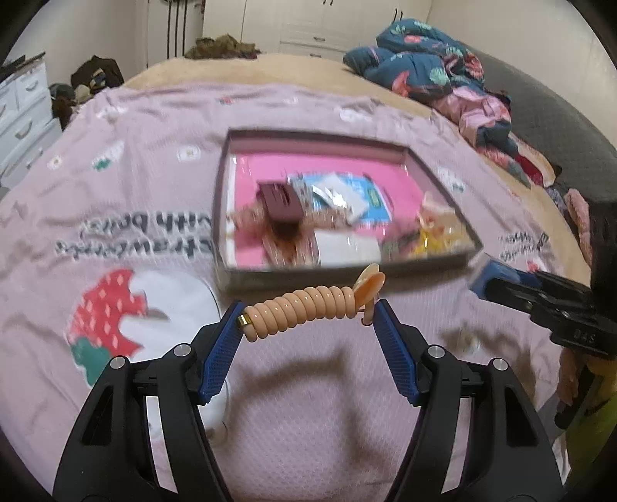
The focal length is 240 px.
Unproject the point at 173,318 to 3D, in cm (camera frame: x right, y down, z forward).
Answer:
(-10.7, 5.8, 16.2)

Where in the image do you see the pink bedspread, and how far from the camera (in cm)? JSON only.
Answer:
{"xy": [309, 406], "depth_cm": 14.1}

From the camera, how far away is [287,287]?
19.6cm

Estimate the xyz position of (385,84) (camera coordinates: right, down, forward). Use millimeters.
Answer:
(376, -791, 927)

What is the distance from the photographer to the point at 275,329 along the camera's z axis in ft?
0.34

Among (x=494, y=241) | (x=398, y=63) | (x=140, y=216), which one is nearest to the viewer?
(x=140, y=216)

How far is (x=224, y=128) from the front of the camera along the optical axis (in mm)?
332

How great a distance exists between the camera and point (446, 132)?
0.57 m

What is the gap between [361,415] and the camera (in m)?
0.14

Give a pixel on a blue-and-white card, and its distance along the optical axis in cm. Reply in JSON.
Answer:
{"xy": [346, 194], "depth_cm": 27.7}

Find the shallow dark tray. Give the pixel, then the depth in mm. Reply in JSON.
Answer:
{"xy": [239, 276], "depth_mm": 170}

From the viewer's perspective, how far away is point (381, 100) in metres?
0.72

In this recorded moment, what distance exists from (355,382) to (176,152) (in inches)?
13.70

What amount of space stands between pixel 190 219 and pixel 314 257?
5.17 inches

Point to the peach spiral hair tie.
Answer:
[304, 311]

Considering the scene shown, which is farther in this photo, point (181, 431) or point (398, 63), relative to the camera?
point (398, 63)

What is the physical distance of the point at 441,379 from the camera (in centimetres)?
5.8

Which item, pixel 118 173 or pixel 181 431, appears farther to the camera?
pixel 118 173

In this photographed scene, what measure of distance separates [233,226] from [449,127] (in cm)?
73.4

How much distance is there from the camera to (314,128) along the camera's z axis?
15.06 inches

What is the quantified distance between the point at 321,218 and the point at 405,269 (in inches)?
3.76
